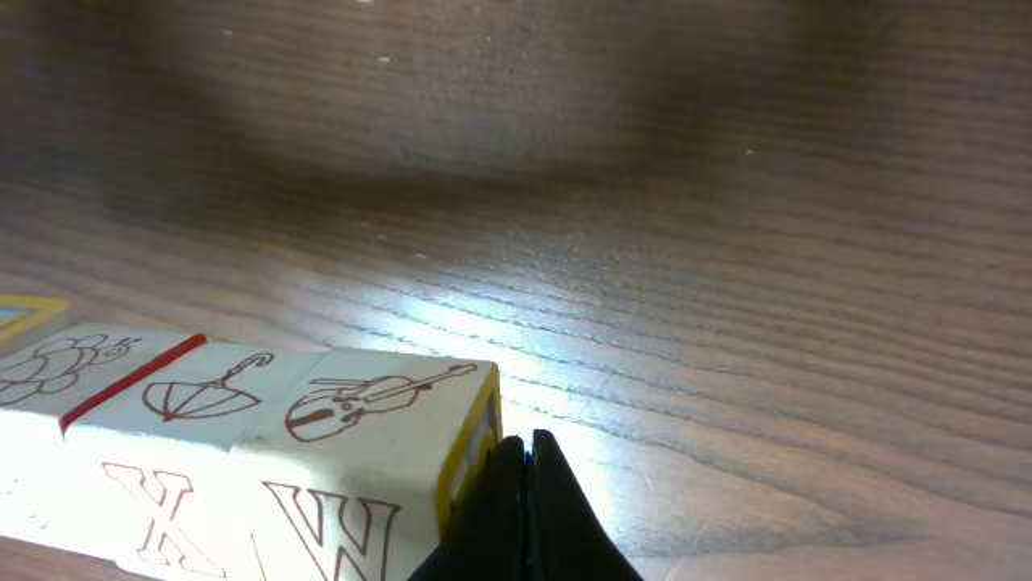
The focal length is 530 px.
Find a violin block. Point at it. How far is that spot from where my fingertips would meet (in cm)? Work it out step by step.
Where the fingertips would meet: at (510, 480), depth ≈ 9.5 cm
Violin block: at (360, 454), depth ≈ 7.7 cm
Ahead = object depth − fingertip depth = 7.7 − 9.5 = -1.8 cm
Right of the fingertips ≈ -2.2 cm
Down from the fingertips ≈ -1.0 cm
Total distance = √(ahead² + right² + down²) = √((-1.8)² + (-2.2)² + (-1.0)²) = 3.0 cm
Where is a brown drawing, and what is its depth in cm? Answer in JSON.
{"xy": [363, 557], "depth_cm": 8.0}
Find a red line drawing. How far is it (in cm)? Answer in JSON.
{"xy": [360, 397], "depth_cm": 9.0}
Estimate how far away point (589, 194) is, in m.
0.151
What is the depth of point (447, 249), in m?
0.161
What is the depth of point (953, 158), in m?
0.136
